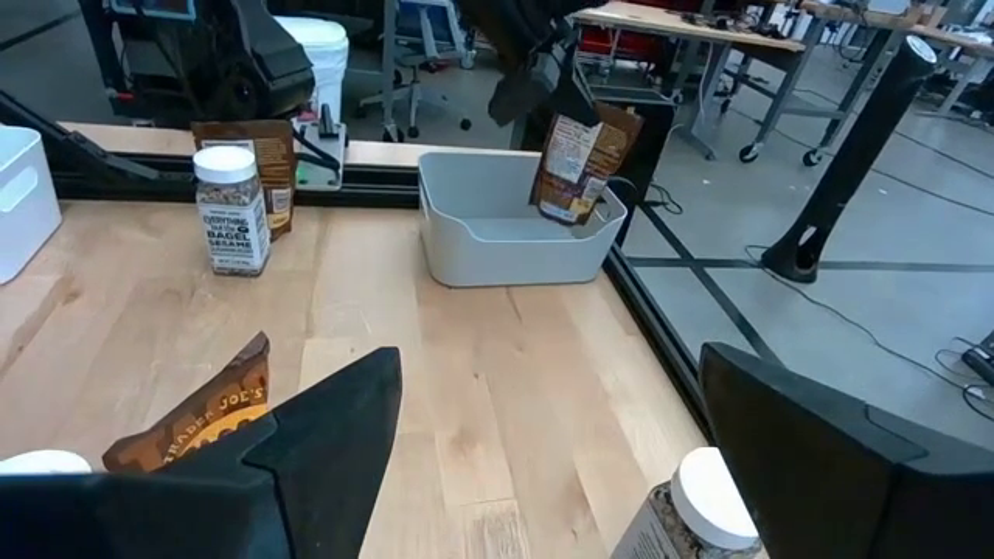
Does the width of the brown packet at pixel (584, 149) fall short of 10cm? Yep
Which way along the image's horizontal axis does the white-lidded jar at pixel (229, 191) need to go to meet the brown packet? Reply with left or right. Right
